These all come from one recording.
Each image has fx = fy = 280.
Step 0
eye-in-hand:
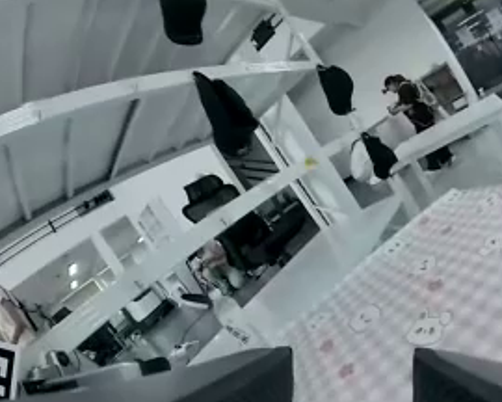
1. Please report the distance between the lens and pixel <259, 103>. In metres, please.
The depth is 1.47 m.
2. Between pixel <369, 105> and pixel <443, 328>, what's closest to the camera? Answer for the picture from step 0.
Pixel <443, 328>, I think.
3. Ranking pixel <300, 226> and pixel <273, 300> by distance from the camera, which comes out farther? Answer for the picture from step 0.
Pixel <300, 226>, I'd say.
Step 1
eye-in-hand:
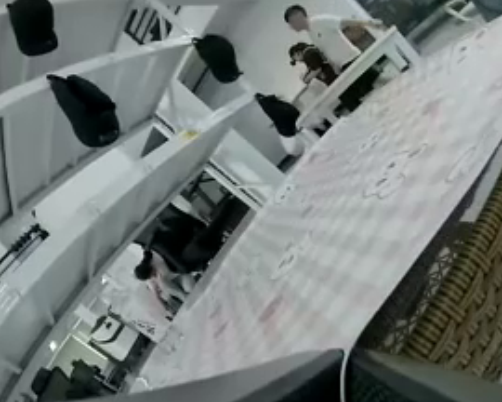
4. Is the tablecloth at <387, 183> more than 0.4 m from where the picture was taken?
No
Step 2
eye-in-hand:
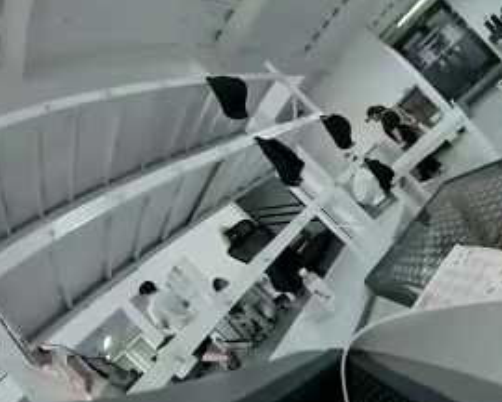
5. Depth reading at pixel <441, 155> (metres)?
Roughly 3.00 m from the viewpoint.
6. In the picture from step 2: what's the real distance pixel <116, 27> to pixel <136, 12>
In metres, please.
Around 0.16 m, point to point.
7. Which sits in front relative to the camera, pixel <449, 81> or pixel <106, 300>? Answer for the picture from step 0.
Looks like pixel <106, 300>.
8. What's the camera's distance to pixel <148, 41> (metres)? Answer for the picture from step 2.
1.95 m.
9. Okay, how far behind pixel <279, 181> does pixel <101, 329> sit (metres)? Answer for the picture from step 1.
About 3.21 m further away.
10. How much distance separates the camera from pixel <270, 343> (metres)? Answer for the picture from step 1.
It's about 0.26 m away.
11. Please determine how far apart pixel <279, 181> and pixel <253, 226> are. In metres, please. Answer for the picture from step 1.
~1.12 m
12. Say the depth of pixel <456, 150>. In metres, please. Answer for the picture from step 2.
2.83 m from the camera.
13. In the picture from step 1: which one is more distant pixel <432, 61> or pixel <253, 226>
Pixel <253, 226> is deeper.
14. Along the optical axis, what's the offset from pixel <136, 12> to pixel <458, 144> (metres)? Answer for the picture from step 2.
1.10 m, approximately.
